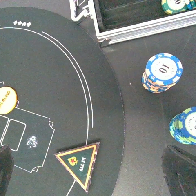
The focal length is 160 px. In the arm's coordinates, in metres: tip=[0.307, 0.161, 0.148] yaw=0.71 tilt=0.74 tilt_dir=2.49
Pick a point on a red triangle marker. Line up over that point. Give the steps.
Red triangle marker: at (78, 163)
Going straight down, the gripper lands at: (105, 147)
Error right in the picture ≈ -0.037 m
Error up in the picture ≈ -0.021 m
Picture right, in the arm's axes = (cos(yaw), sin(yaw)) = (cos(0.71), sin(0.71)) = (0.758, 0.652)
Picture up, in the arm's axes = (-sin(yaw), cos(yaw)) = (-0.652, 0.758)
Move = error right × picture right + error up × picture up = -0.037 × (0.758, 0.652) + (-0.021) × (-0.652, 0.758) = (-0.014, -0.040) m
Target = tip + move = (0.307, 0.161) + (-0.014, -0.040) = (0.293, 0.121) m
Distance to move = √((-0.014)² + (-0.040)²) = 0.042 m
Lined up before moving (within 0.02 m)? 0.042 ≥ 0.02, so no
